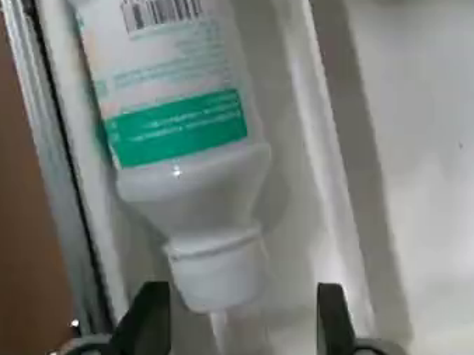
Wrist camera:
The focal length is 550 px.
**If x runs from the photo's left edge rightward, is the hydrogen peroxide @ (171, 104)'s x minus the kit @ (438, 69)'s x positive?
1. no
2. yes**
1.

**Suppose the hydrogen peroxide @ (171, 104) is dragged straight away from the kit @ (438, 69). Which way does it move in the camera's view, left or right?
1. left
2. right**
1.

